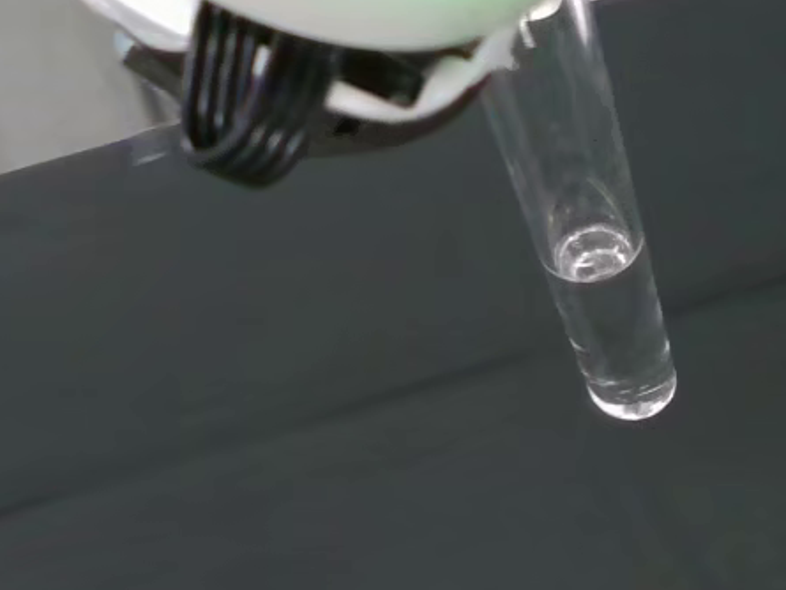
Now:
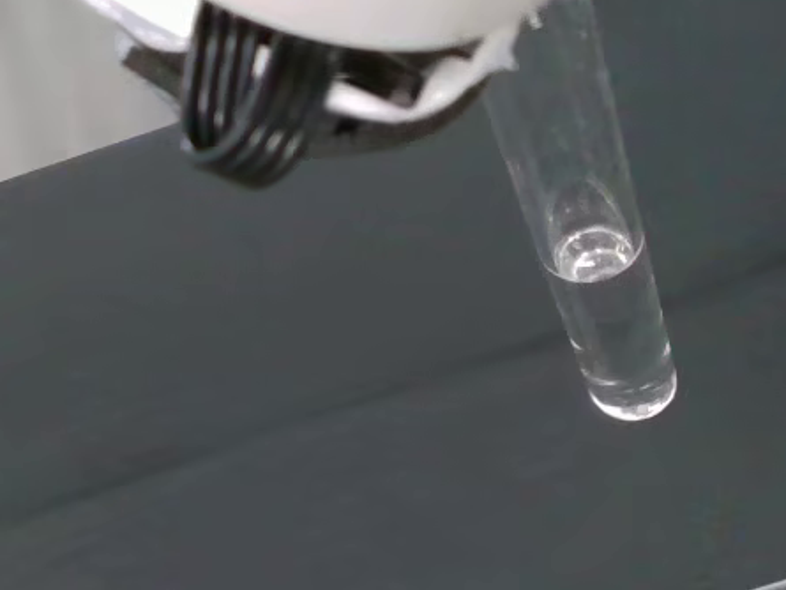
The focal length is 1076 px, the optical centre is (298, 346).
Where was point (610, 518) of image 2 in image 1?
[503, 556]
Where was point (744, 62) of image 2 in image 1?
[666, 109]
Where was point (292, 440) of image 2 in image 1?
[201, 468]
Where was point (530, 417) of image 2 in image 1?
[435, 452]
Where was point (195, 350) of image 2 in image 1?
[112, 373]
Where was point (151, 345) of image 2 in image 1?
[68, 366]
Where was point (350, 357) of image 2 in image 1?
[265, 386]
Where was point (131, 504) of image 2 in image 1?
[35, 527]
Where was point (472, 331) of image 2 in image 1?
[385, 364]
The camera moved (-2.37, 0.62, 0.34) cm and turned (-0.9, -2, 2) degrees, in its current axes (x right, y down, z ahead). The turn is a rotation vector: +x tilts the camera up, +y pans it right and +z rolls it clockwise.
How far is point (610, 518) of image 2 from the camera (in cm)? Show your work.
Same point in image 1: (503, 556)
Lens distortion: small
With the camera's turn undone = (503, 556) rotated by (0.9, 2, -2) degrees = (549, 532)
Parallax in x = 549 − 610 = -61 px
Pixels from centre = 549 − 298 = 251 px
Depth = (focal length × move right − pixels from centre × move ahead) ÷ parallax = (1076 × (-2.37) − 251 × 0.34) ÷ (-61) = (-2550.12 − 85.34) ÷ (-61) = -2635.46 ÷ (-61) = 43.2 cm
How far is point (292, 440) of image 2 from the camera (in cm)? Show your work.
Same point in image 1: (201, 468)
Lens distortion: small
With the camera's turn undone = (201, 468) rotated by (0.9, 2, -2) degrees = (243, 453)
Parallax in x = 243 − 292 = -49 px
Pixels from centre = 243 − 298 = -55 px
Depth = (focal length × move right − pixels from centre × move ahead) ÷ parallax = (1076 × (-2.37) − (-55) × 0.34) ÷ (-49) = (-2550.12 − (-18.7)) ÷ (-49) = -2531.42 ÷ (-49) = 51.7 cm
